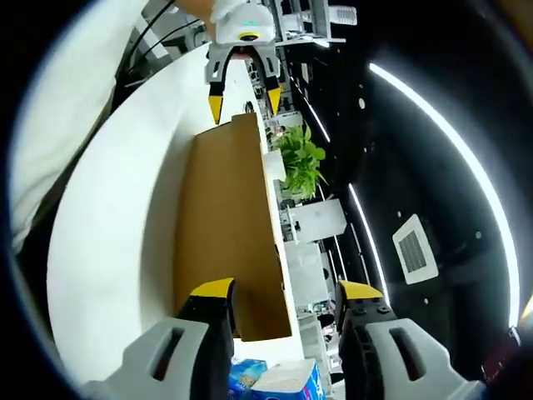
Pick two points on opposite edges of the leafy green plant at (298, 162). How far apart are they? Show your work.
Actual size ≈ 19.3 cm
Edge pixels: (285, 165), (324, 157)
Size in the image = sqrt((324 - 285)^2 + (165 - 157)^2) = 40 px
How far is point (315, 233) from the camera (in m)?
5.18
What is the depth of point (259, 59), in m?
0.20
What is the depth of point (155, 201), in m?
0.15
